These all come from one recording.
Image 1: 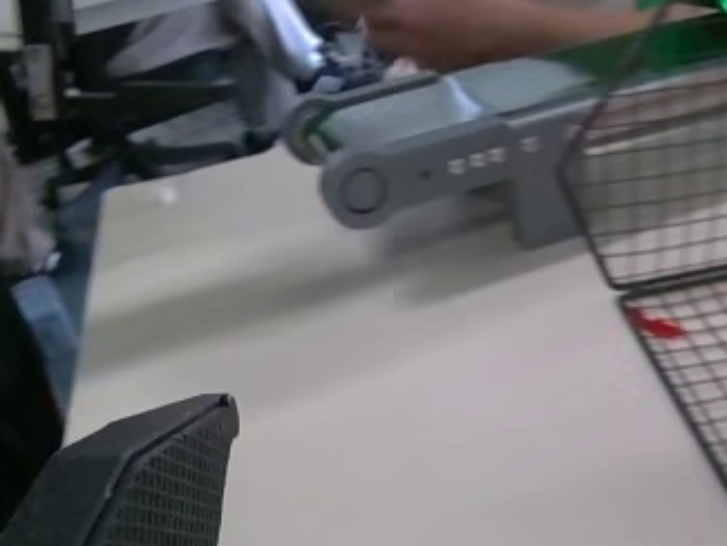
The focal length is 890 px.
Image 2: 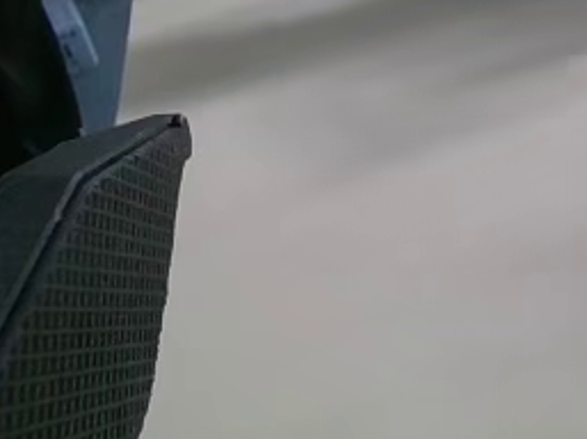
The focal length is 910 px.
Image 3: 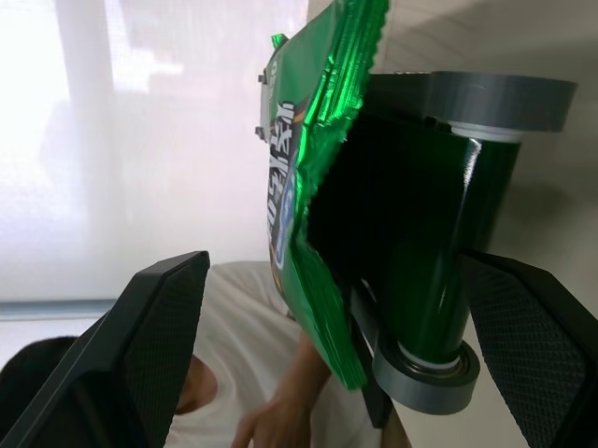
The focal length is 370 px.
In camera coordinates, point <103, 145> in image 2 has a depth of 0.086 metres.
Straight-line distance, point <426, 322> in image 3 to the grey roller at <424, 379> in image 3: 0.020 metres.
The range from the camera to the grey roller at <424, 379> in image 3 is 0.120 metres.
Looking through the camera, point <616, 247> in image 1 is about 0.453 metres away.
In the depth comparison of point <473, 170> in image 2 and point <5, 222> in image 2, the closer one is point <5, 222> in image 2.
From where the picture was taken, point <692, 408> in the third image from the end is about 0.327 metres away.
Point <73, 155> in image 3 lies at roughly 0.760 metres from the camera.
